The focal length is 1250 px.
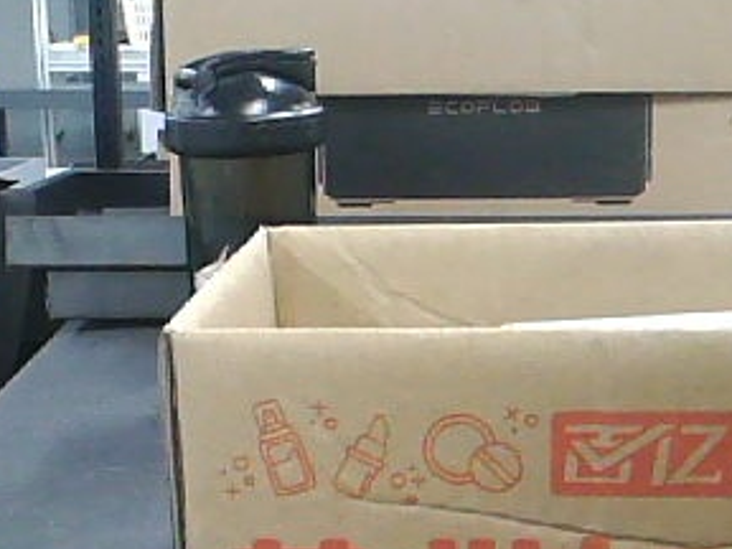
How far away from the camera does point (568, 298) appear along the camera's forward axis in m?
0.461

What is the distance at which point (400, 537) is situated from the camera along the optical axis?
1.064 feet

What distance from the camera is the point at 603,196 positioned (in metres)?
0.945

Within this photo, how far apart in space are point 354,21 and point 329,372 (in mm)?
628

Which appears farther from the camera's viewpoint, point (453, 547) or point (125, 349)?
point (125, 349)

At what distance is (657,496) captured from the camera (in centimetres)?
31.7

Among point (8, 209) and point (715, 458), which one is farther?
point (8, 209)

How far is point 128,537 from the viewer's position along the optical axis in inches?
22.17

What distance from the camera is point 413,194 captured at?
0.946m

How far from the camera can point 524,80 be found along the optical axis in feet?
3.024

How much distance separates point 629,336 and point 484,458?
0.048 meters

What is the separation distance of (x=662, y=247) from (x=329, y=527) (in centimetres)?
19.0

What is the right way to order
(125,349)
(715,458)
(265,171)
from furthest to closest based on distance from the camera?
1. (125,349)
2. (265,171)
3. (715,458)

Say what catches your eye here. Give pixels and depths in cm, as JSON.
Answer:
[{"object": "black bottle", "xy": [242, 138], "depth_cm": 67.9}, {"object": "smaller open box", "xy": [568, 507], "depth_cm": 32.0}]

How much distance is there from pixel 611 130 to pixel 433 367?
2.145 feet

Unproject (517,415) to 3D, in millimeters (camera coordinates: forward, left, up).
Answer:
(316, -38, -36)

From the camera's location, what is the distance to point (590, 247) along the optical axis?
45.7 centimetres

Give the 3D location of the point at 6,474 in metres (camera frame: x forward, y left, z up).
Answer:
(0.655, 0.189, -0.105)
